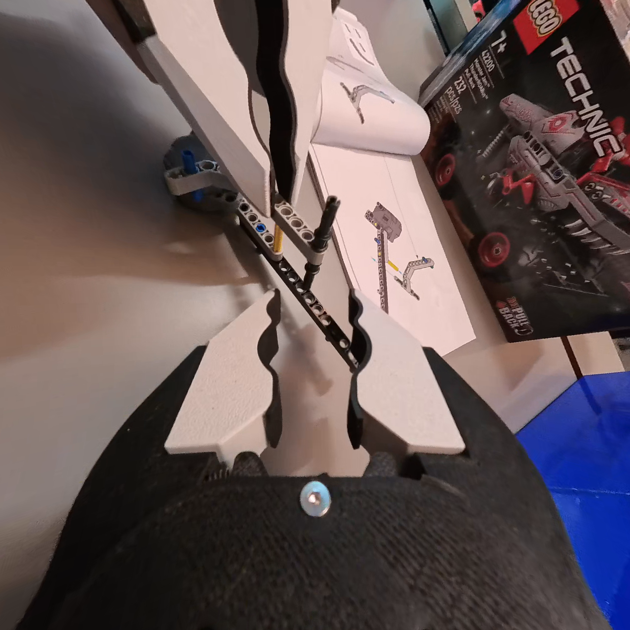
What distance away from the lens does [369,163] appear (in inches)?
9.43

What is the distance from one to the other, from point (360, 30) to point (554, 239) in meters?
0.297

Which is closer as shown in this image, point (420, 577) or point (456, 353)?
point (420, 577)

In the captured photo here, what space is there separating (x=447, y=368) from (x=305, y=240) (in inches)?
2.92

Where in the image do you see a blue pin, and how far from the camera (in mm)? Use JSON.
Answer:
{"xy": [191, 160], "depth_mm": 115}

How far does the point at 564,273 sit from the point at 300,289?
0.240 metres

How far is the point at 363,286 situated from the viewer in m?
0.205

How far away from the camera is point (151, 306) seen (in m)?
0.137

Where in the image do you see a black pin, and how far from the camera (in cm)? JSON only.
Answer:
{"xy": [324, 221], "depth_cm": 10.0}

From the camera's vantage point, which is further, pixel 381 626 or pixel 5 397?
pixel 5 397

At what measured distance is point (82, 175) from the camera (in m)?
0.136

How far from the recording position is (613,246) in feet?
0.662

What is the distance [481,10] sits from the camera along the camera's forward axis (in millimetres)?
1059

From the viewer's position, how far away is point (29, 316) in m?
0.114

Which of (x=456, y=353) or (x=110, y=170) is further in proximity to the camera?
(x=456, y=353)

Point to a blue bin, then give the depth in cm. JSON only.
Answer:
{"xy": [579, 443], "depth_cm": 20.5}

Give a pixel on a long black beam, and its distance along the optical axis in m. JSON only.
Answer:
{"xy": [307, 300], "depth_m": 0.150}

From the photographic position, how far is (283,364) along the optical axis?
0.163 m

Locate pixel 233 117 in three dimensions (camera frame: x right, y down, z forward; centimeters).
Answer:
(-2.7, -6.4, 8.6)

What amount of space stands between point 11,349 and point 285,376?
0.122 metres

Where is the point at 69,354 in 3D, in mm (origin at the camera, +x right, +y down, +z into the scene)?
(-109, 18, 117)

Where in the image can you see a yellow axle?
(278, 240)
